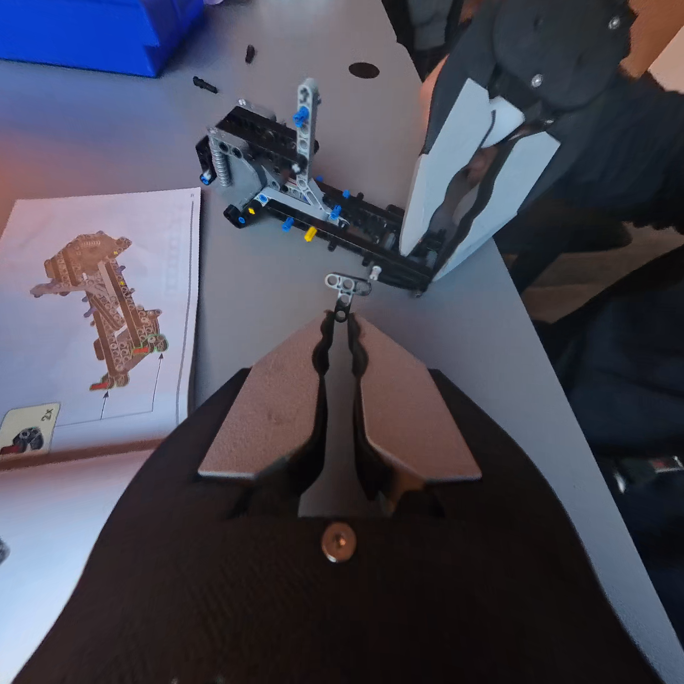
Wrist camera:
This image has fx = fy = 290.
The spot at (8, 288) sits 0.177 metres from the camera.
The scene depth at the spot at (190, 426) is 0.076 metres.
Of the spot at (395, 452) and the spot at (604, 437), the one in front from the camera's view is the spot at (395, 452).
The spot at (505, 42) lies at roughly 0.148 metres from the camera.
Between the spot at (515, 40) and the spot at (435, 433), the object deeper in the scene is the spot at (515, 40).
